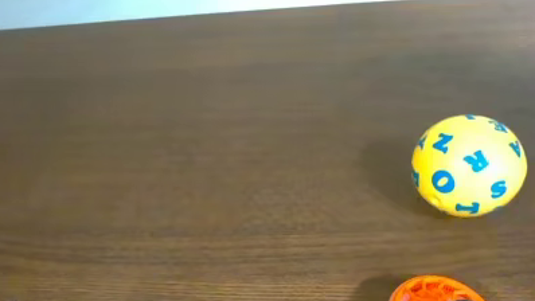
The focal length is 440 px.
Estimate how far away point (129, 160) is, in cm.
37.7
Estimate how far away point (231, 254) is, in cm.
29.0
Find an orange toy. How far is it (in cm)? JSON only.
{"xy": [425, 293], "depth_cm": 22.7}
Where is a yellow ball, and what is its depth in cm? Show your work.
Pixel: (468, 155)
Edge pixels: (469, 114), (469, 217)
Size in the image = 217 - 114 = 103 px
Actual size ~ 6.3 cm
Distance = focal length * actual size / size in the image = 440 * 6.3 / 103 = 26.9 cm
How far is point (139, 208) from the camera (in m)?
0.33
